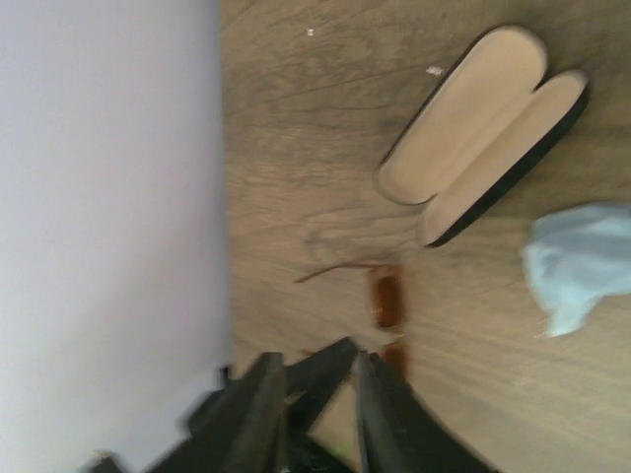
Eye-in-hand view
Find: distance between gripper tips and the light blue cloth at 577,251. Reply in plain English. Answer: The distance from the fingertips to the light blue cloth at 577,251 is 226 millimeters.
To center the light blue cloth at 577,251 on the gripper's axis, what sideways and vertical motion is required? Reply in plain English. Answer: Aligning the claw with the light blue cloth at 577,251 in the gripper frame takes 166 millimeters right and 41 millimeters down.
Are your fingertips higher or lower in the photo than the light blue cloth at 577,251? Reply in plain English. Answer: In the photo, the fingertips appear lower than the light blue cloth at 577,251.
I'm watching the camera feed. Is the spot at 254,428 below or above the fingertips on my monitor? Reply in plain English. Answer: The spot at 254,428 appears below the fingertips in the frame.
